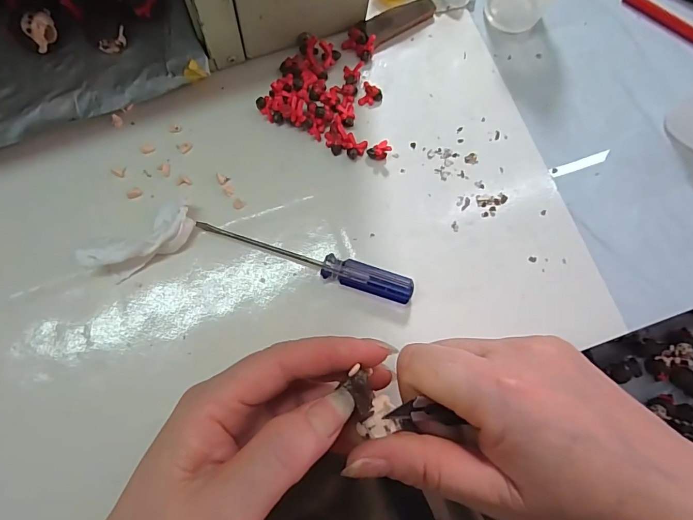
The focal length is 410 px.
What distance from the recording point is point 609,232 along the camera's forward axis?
0.258m

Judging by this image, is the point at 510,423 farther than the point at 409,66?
No

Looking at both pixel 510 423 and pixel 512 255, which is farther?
pixel 512 255

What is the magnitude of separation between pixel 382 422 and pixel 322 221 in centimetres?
12.0

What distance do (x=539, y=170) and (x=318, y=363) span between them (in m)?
0.185

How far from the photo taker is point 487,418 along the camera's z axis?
0.518ft

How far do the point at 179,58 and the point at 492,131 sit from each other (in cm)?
19.6

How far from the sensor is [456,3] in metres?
0.277

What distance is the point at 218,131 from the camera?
251 mm

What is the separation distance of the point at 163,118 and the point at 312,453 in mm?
214

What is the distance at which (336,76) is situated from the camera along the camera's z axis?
0.861 ft

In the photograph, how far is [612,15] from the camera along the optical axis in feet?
0.935

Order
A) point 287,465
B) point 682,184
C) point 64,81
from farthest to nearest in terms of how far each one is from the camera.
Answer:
point 682,184, point 64,81, point 287,465

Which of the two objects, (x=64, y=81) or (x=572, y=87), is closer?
(x=64, y=81)

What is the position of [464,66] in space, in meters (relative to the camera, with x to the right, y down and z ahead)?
(0.074, -0.124, 0.272)

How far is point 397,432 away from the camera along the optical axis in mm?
166

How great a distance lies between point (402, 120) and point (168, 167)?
14.7 cm

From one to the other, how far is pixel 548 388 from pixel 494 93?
19.0cm

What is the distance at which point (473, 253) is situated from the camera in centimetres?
24.9

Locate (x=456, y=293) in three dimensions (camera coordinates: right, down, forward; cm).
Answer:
(6.2, 1.9, 24.3)

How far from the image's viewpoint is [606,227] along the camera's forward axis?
25.9cm

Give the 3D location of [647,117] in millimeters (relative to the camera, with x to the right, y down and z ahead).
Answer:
(184, -88, 273)

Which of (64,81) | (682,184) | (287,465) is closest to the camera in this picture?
(287,465)
